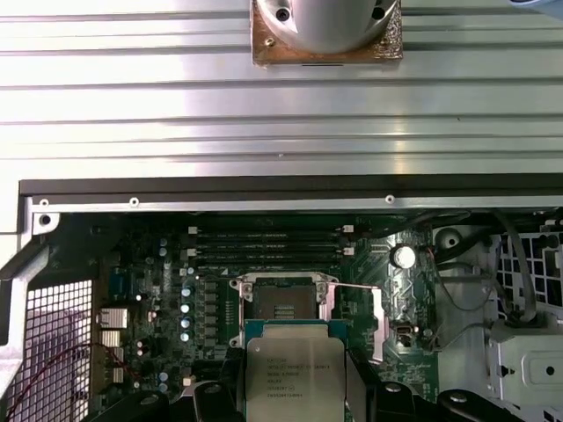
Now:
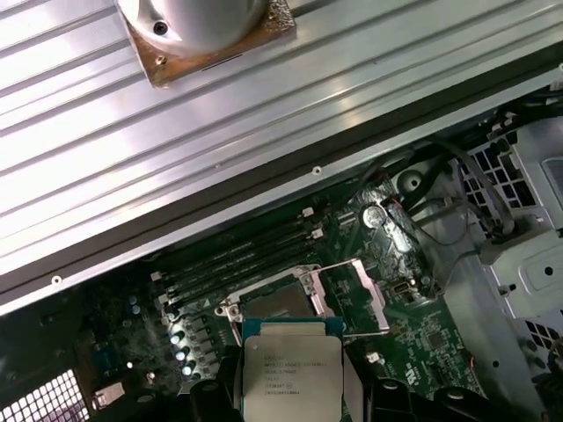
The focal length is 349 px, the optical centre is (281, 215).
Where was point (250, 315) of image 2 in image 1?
[259, 298]
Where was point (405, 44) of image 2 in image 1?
[495, 113]
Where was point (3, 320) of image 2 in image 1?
[70, 216]
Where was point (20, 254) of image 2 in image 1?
[81, 163]
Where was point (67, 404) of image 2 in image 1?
[78, 309]
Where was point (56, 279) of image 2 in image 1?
[134, 200]
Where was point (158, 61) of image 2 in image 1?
[267, 42]
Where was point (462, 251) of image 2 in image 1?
[472, 320]
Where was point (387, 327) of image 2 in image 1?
[380, 359]
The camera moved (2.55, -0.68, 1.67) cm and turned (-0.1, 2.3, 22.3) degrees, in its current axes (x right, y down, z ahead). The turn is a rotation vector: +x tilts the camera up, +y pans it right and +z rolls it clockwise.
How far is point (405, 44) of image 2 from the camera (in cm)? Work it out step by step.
Same point in image 1: (495, 113)
Lens distortion: small
With the camera's turn undone = (495, 113) rotated by (0.1, -2.3, -22.3) degrees = (423, 45)
Shift in x = 423 - 405 = 18 px
Pixels from centre = 423 - 281 = 142 px
Depth = (focal length · move right - pixels from centre · move ahead) / shift = (349 · 2.55 - 142 · 1.67) / 18 = (889.95 - 237.14) / 18 = 652.81 / 18 = 36.3 cm
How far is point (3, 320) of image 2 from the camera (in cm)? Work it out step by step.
Same point in image 1: (70, 216)
Lens distortion: small
With the camera's turn undone = (70, 216) rotated by (0.1, -2.3, -22.3) degrees = (67, 300)
Shift in x = 67 - 3 = 64 px
Pixels from centre = 67 - 281 = -214 px
Depth = (focal length · move right - pixels from centre · move ahead) / shift = (349 · 2.55 - (-214) · 1.67) / 64 = (889.95 - (-357.38)) / 64 = 1247.33 / 64 = 19.5 cm
